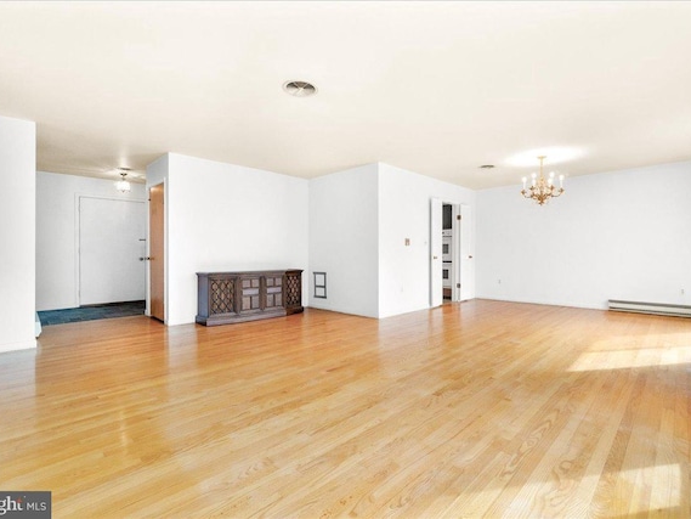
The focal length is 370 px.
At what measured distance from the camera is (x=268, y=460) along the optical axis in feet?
6.33

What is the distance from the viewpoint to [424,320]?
586 centimetres

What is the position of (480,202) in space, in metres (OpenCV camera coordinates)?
(3.19, -1.35, 8.61)

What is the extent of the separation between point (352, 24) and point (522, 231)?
6.77m

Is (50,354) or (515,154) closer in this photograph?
(50,354)

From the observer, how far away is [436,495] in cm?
163

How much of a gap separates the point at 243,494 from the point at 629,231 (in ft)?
24.9

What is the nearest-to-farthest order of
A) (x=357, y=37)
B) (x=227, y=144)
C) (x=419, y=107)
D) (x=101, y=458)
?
(x=101, y=458), (x=357, y=37), (x=419, y=107), (x=227, y=144)

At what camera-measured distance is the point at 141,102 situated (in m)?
3.66

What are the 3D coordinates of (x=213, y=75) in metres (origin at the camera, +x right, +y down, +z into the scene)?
(-1.10, -1.53, 3.10)

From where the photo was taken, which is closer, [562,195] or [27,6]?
[27,6]

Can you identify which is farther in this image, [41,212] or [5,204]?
[41,212]

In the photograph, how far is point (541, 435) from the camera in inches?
84.5

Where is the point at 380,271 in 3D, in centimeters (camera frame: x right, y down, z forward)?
(59, 20, 612)

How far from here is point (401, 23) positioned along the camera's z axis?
7.72 feet

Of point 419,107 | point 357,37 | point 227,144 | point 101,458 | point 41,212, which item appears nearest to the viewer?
point 101,458

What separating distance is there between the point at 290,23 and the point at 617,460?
3.14 meters

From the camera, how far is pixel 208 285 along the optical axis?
557cm

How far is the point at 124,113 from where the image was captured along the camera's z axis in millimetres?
3946

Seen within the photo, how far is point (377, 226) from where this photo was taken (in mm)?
6112

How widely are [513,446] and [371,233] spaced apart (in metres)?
4.48

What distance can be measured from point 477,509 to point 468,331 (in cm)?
366

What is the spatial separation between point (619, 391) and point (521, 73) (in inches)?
104
